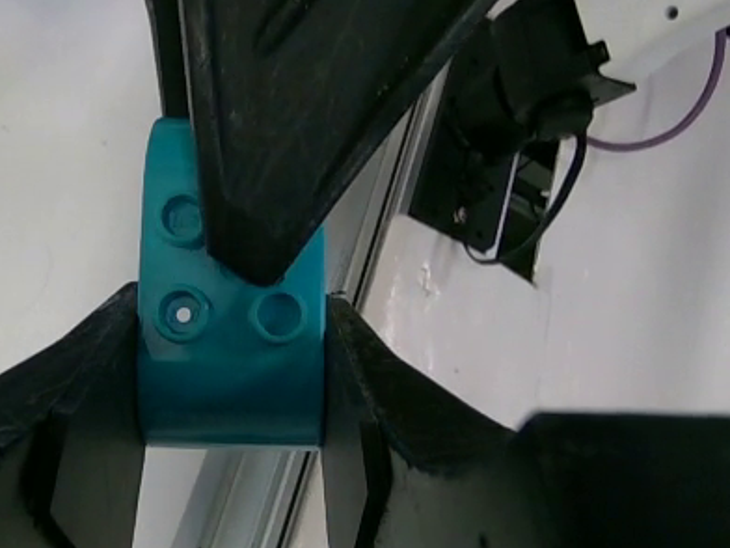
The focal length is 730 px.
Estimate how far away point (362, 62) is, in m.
0.11
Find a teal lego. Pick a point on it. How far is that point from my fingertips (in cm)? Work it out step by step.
Where the fingertips would meet: pixel (234, 308), depth ≈ 14.9 cm
Teal lego: pixel (229, 369), depth ≈ 12.3 cm
Ahead = object depth - fingertip depth = 12.3 - 14.9 = -2.6 cm
Right of the fingertips ≈ 0.0 cm
Down from the fingertips ≈ 0.7 cm
Total distance = √(ahead² + right² + down²) = √((-2.6)² + 0.0² + 0.7²) = 2.7 cm
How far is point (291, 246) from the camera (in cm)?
11.4
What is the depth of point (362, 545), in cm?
8.5
